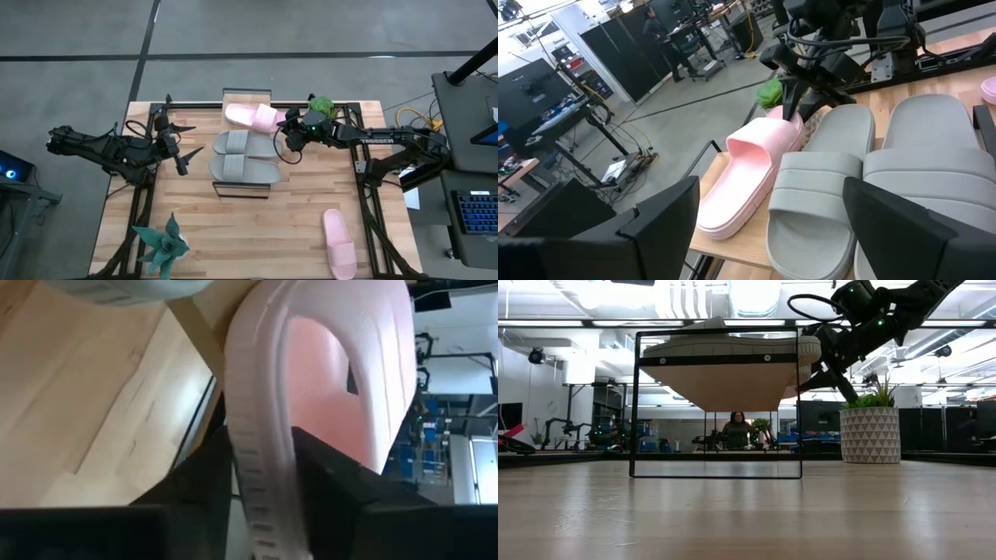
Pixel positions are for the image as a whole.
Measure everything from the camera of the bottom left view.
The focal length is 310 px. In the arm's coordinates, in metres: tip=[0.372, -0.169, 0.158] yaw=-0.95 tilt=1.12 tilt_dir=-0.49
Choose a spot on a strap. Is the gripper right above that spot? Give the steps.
Strap: at (378, 329)
Going straight down, the gripper lands at: (11, 421)
Error right in the picture ≈ 0.022 m
Error up in the picture ≈ 0.039 m
Picture right, in the arm's axes = (cos(yaw), sin(yaw)) = (cos(-0.95), sin(-0.95)) = (0.582, -0.813)
Picture up, in the arm's axes = (-sin(yaw), cos(yaw)) = (0.813, 0.582)
Move = error right × picture right + error up × picture up = 0.022 × (0.582, -0.813) + 0.039 × (0.813, 0.582) = (0.045, 0.005) m
Target = tip + move = (0.372, -0.169) + (0.045, 0.005) = (0.417, -0.164) m
Distance to move = √(0.045² + 0.005²) = 0.045 m
Lined up (within 0.02 m)? 0.045 ≥ 0.02, so no
